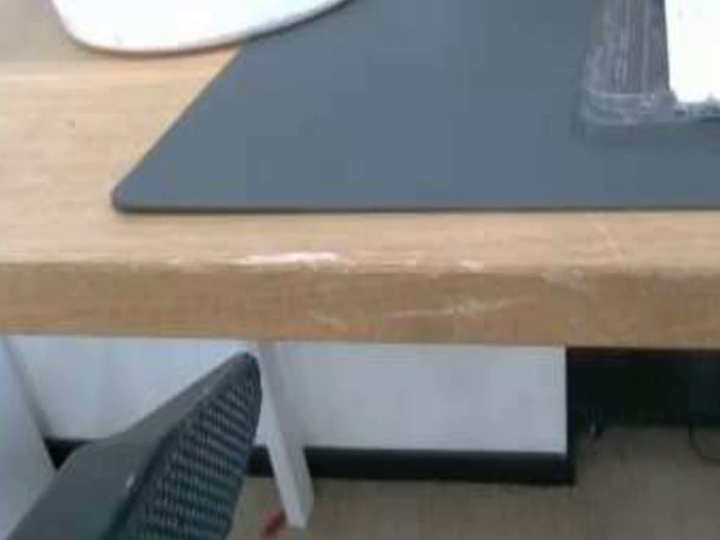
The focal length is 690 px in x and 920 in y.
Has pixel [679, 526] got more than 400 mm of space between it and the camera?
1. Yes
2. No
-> 1. Yes
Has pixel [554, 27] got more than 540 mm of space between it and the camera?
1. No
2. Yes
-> 1. No
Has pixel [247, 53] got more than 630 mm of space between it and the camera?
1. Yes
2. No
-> 2. No
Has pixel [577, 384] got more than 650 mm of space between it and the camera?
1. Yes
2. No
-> 1. Yes
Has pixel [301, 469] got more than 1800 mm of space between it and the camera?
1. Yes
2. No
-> 2. No
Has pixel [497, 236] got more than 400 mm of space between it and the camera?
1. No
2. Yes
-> 1. No
